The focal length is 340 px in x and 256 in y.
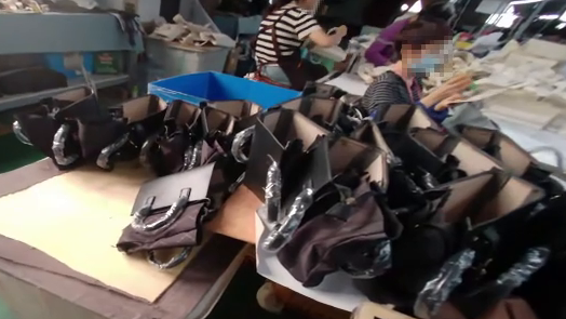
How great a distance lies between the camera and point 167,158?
0.784 meters

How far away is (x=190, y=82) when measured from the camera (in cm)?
159.0

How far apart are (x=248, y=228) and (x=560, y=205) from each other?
424 mm

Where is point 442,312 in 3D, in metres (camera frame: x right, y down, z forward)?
(0.187, 0.236, 0.396)

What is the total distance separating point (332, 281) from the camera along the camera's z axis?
0.479 m

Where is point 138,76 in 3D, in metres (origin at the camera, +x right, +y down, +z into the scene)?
(-1.200, -0.900, 2.907)

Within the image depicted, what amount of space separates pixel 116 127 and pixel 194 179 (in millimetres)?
284

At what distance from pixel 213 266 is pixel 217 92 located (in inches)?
53.66

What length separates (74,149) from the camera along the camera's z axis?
0.742 metres

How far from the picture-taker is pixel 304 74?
8.538 feet

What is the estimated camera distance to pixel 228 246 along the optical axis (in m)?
0.610

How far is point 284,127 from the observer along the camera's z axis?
670mm

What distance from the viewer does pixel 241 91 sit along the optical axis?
1784mm

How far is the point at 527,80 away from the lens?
8.478 feet

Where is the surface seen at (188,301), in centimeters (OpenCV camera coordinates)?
(-14.1, 28.8, 45.7)
